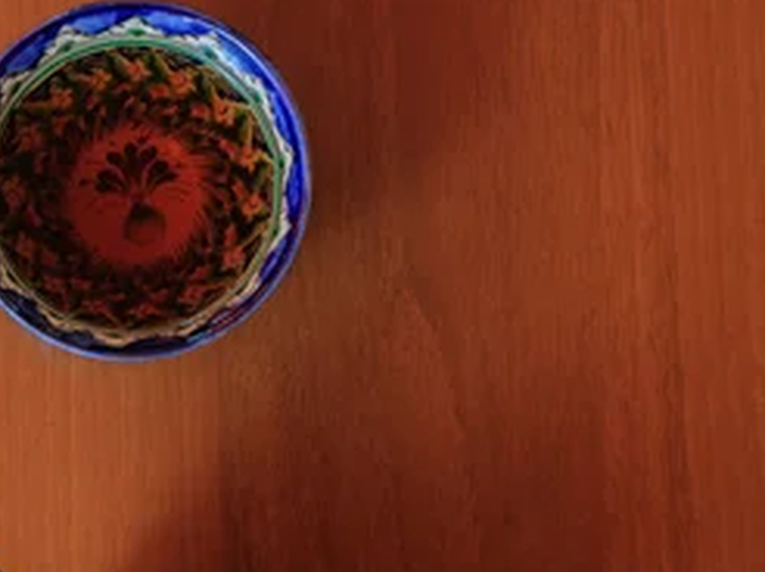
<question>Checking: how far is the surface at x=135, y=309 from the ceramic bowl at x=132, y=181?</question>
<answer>1.8 inches</answer>
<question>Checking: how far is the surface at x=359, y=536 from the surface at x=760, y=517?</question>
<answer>5.1 inches</answer>
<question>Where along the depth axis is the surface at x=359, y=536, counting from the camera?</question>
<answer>25.9 inches</answer>
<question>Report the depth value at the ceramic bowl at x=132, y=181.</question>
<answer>26.3 inches</answer>
